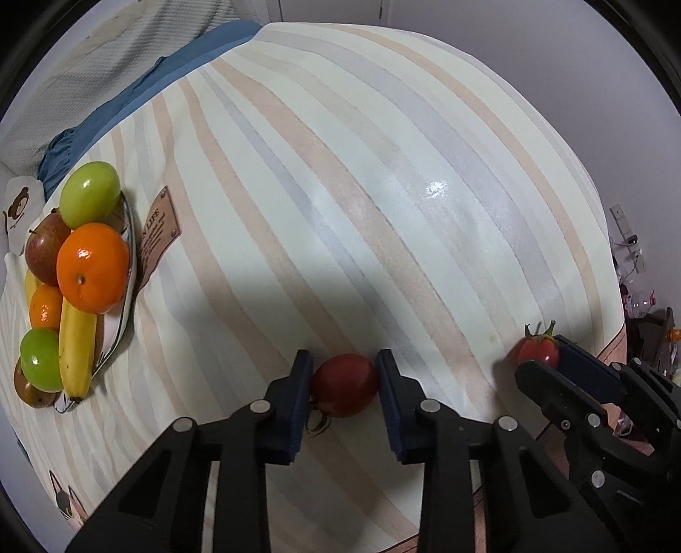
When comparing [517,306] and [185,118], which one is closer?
[517,306]

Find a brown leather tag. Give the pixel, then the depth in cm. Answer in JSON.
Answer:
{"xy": [157, 236], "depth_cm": 13.3}

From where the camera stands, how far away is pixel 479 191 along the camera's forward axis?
0.106 metres

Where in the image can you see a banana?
[76, 353]

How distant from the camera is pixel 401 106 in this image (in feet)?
0.363

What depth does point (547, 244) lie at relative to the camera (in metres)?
0.102

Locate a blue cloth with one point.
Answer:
(149,85)

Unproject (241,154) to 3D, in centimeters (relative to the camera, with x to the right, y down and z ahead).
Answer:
(-5.6, -7.4, 12.4)

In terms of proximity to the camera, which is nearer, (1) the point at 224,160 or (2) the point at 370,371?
(2) the point at 370,371

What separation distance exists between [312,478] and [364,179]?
0.148 metres

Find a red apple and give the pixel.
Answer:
(44, 252)

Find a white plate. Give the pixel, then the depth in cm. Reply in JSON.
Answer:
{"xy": [127, 272], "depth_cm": 12.6}

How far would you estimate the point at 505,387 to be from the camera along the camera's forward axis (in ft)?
0.355

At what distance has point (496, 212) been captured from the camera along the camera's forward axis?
10.6 centimetres

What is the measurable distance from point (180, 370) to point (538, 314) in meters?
0.192

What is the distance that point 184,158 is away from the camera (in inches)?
5.32

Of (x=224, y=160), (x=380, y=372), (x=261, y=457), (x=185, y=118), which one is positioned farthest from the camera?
(x=185, y=118)

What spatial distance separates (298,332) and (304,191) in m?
0.065

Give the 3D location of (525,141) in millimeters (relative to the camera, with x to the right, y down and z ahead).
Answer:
(102, -82, 102)

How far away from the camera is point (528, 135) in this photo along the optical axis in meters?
0.102

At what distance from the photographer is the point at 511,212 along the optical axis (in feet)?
0.342

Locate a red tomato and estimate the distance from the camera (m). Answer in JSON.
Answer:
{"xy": [344, 385], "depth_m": 0.098}

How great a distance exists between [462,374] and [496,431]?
0.050 m
